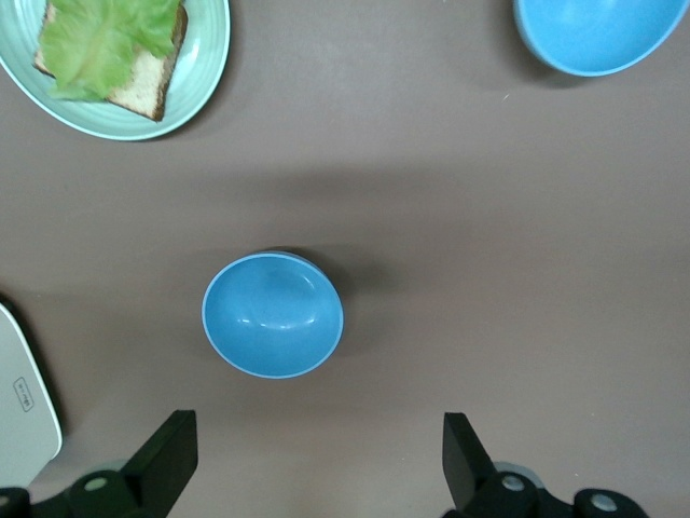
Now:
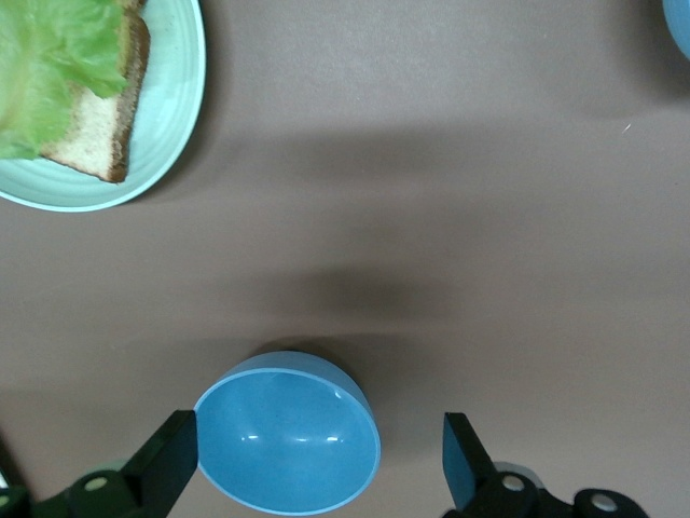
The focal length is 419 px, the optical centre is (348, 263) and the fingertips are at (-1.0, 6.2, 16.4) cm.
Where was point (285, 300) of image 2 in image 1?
[276, 217]
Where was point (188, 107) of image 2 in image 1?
[213, 69]
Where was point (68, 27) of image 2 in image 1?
[140, 8]
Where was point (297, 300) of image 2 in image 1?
[284, 217]
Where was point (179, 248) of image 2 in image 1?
[197, 175]
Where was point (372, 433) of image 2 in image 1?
[338, 314]
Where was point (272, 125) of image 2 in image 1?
[270, 86]
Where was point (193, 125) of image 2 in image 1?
[217, 81]
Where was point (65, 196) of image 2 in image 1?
[115, 129]
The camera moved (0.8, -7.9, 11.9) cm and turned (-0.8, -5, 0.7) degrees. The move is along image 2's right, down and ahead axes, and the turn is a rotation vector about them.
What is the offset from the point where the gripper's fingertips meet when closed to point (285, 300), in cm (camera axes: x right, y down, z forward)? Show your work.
In image 1: (276, 217)
Lens distortion: small
Corrected for the turn = (276, 217) rotated by (0.8, 5, -0.7) degrees = (313, 212)
Disparity in y = 212 − 300 = -88 px
Pixels from centre = 212 − 263 = -51 px
Depth = (focal length × move down − pixels from centre × move ahead) / disparity = (419 × (-7.9) − (-51) × 11.9) / (-88) = (-3310.1 − (-606.9)) / (-88) = -2703.2 / (-88) = 30.7 cm
Right of the camera = (x − centre x) × depth / focal length = (285 − 348) × 30.7 / 419 = -4.6 cm
Down from the camera = (y − centre y) × depth / focal length = (300 − 263) × 30.7 / 419 = 2.7 cm
From the fingertips = (right, down, depth) − fingertips = (-4.6, 2.7, 30.7) − (-1.0, 6.2, 16.4) = (-3.6, -3.5, 14.3) cm
Between the fingers? no
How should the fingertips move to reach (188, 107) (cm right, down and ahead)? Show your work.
In image 1: (213, 69)
Lens distortion: small
Corrected for the turn = (213, 69) rotated by (0.8, 5, -0.7) degrees = (249, 68)
Disparity in x = 249 − 188 = 61 px
Pixels from centre = 249 − 348 = -99 px
Depth = (focal length × move right − pixels from centre × move ahead) / disparity = (419 × 0.8 − (-99) × 11.9) / 61 = (335.2 − (-1178.1)) / 61 = 1513.3 / 61 = 24.8 cm
Right of the camera ≈ -9.6 cm
Down from the camera ≈ -9.4 cm
From the fingertips = (right, down, depth) − fingertips = (-9.6, -9.4, 24.8) − (-1.0, 6.2, 16.4) = (-8.6, -15.6, 8.4) cm
Between the fingers? no
